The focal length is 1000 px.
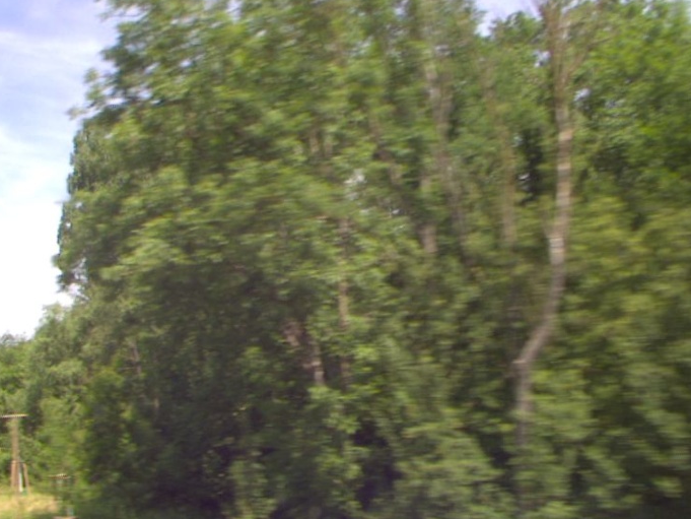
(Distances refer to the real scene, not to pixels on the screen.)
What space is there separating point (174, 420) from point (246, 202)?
2283 centimetres

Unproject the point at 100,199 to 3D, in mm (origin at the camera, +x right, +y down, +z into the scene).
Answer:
(-6610, -1552, 26842)

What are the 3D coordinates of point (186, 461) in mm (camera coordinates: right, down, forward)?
(-6539, 7924, 39925)

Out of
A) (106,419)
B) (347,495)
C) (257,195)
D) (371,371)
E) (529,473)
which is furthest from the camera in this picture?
(106,419)

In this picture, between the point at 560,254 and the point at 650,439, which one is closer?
the point at 650,439

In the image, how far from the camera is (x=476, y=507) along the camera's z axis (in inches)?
837

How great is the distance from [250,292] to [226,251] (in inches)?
167

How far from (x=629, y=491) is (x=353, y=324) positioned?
9.97 meters

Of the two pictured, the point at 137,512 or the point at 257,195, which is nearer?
the point at 257,195

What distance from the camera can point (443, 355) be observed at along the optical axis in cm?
2113

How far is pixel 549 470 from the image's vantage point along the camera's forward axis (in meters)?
18.3

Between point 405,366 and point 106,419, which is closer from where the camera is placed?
point 405,366

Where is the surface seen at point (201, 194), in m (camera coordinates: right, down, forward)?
(-3.35, -1.44, 23.17)

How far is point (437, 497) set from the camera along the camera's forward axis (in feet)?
72.5

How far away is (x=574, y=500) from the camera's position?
20791mm

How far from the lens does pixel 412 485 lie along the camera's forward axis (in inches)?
783

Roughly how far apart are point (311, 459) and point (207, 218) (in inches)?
326

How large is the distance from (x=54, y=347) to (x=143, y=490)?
2398 cm

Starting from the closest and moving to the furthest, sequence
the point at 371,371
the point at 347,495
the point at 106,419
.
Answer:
1. the point at 347,495
2. the point at 371,371
3. the point at 106,419

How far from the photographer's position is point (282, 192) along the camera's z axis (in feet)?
67.1

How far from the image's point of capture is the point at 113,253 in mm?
28404

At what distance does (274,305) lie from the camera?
2574cm

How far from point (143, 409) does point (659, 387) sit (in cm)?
2201
